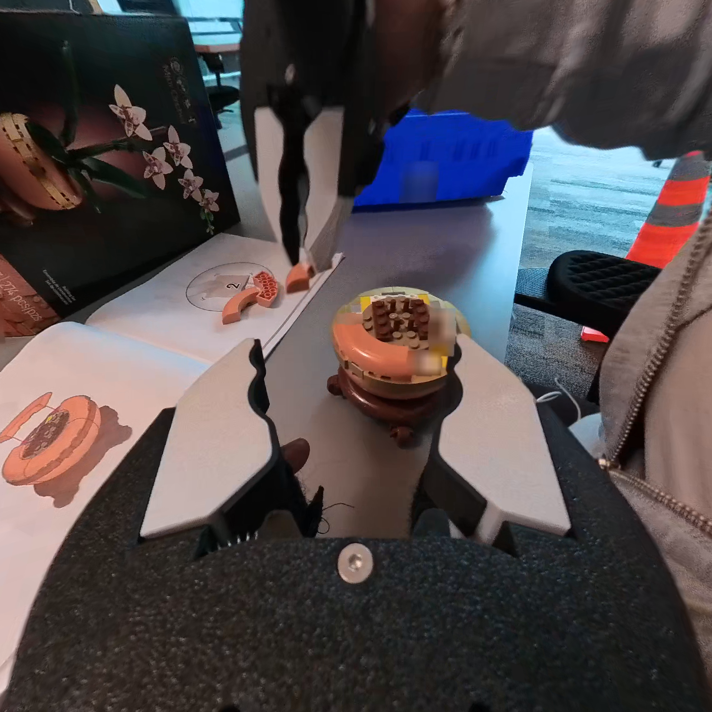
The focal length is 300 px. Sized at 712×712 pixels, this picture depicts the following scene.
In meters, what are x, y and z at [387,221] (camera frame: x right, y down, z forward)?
(0.045, -0.190, 0.422)

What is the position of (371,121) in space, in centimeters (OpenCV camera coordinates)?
(0.8, -11.9, 15.1)

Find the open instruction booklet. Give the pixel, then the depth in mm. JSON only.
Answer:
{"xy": [77, 405], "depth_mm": 208}

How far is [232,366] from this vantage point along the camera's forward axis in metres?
0.104

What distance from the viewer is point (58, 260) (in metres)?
0.259

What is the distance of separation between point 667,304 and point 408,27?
190 mm

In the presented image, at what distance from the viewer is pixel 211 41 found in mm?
1876

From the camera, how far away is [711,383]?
103 mm

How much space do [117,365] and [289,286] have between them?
0.153 metres

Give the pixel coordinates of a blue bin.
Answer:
[443,162]

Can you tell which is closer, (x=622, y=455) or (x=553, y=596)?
(x=553, y=596)

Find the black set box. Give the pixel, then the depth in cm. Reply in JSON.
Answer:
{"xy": [115, 154], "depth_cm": 26.6}

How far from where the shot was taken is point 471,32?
0.175 metres

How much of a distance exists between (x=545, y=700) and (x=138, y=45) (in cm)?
42.7

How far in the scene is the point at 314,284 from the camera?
317 mm

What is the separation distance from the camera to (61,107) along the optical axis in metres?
0.227

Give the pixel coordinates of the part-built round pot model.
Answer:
[396,346]

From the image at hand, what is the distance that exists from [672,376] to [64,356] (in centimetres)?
36.9

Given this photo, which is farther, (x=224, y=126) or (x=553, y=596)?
(x=224, y=126)

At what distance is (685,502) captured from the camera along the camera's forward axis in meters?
0.112
